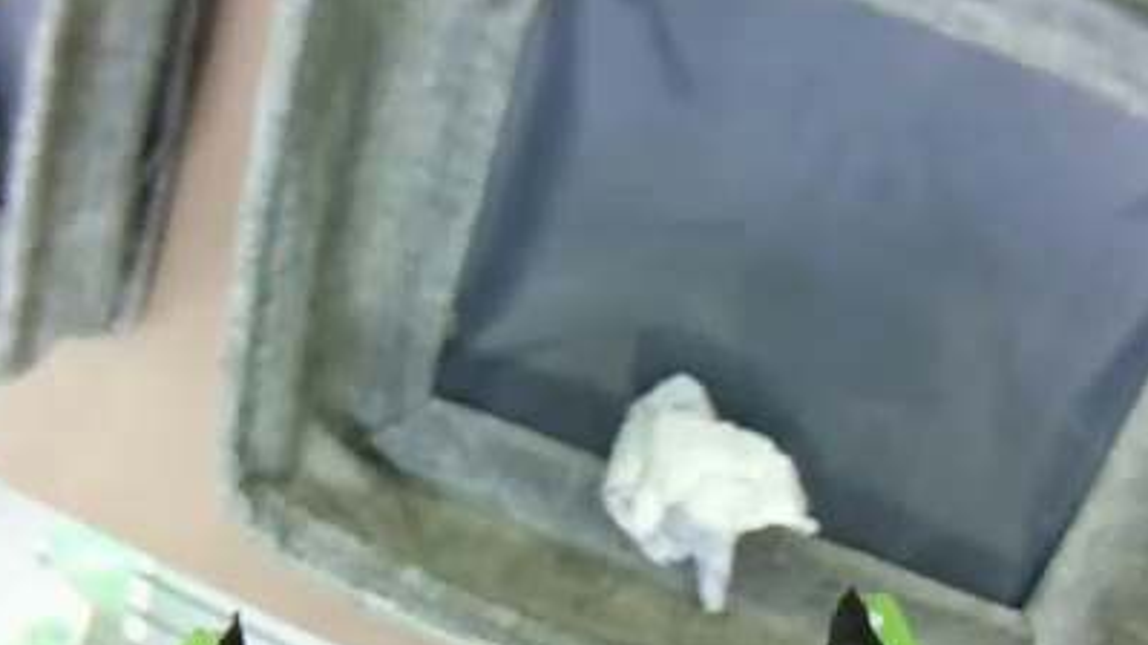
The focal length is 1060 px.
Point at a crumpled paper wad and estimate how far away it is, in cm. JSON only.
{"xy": [703, 485], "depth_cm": 29.1}
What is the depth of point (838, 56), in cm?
27.1
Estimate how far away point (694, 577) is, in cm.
32.9
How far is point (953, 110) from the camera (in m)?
0.267
